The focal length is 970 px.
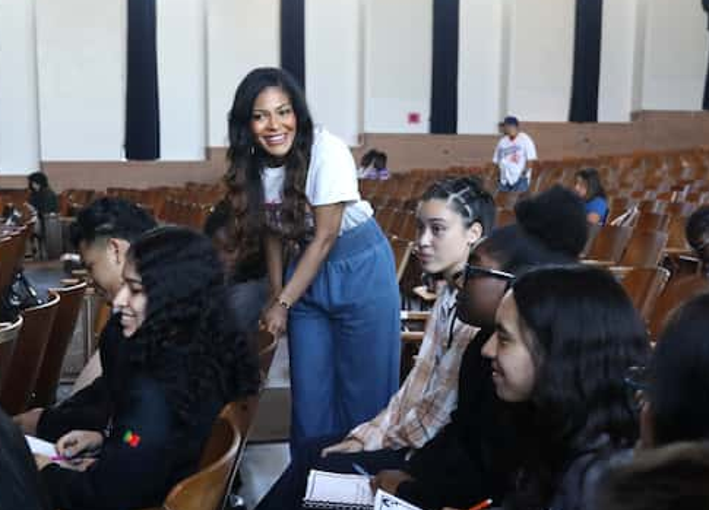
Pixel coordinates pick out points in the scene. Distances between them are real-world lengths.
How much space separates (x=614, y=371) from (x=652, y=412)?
35cm

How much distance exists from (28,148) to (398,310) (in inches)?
418

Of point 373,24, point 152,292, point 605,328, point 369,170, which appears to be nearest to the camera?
point 605,328

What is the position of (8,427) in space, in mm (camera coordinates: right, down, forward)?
(-529, 263, 1439)

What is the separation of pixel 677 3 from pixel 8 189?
11515 mm

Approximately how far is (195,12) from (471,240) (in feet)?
37.5

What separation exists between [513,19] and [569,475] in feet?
49.4

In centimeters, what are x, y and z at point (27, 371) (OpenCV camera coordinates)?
(-97, 34, 279)

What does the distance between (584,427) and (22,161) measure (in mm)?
12009

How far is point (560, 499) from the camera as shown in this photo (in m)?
1.49

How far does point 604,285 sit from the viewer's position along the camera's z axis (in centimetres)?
163

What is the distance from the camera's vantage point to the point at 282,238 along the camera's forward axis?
299 centimetres

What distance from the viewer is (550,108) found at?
16415 mm

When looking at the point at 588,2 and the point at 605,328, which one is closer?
the point at 605,328

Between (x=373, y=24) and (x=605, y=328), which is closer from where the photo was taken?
(x=605, y=328)

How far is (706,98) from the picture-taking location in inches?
704

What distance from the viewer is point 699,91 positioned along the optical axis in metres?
17.8

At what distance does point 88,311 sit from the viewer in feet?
14.7

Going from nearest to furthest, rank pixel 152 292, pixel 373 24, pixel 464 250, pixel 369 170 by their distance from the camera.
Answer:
pixel 152 292 < pixel 464 250 < pixel 369 170 < pixel 373 24

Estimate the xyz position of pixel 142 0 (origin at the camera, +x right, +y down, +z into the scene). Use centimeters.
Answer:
(-278, -332, 1280)

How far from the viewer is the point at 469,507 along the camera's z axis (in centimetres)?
207

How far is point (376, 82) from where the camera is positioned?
49.1 ft

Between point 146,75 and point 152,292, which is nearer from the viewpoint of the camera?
point 152,292
